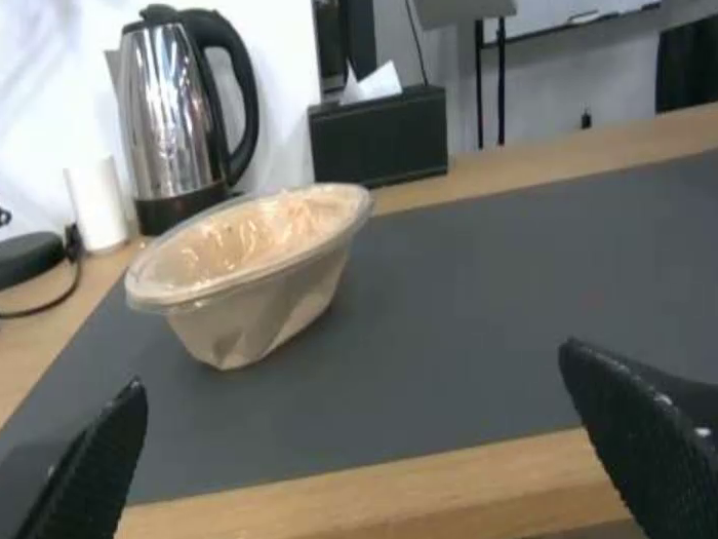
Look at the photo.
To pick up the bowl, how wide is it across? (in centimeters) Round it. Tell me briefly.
13 centimeters
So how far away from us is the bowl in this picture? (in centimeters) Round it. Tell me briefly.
Estimated at 30 centimeters.
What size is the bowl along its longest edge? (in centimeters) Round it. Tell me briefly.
Probably 18 centimeters.
